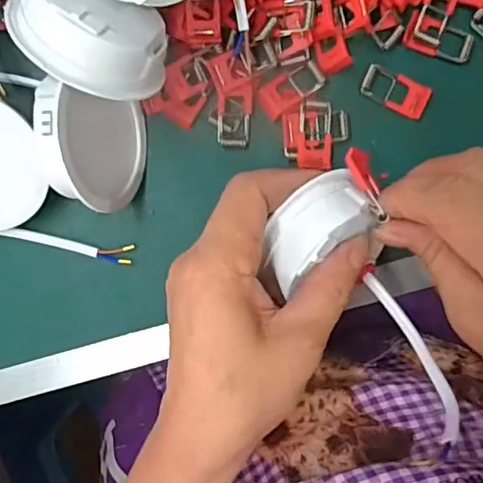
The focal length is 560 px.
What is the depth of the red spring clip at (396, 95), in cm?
30.5
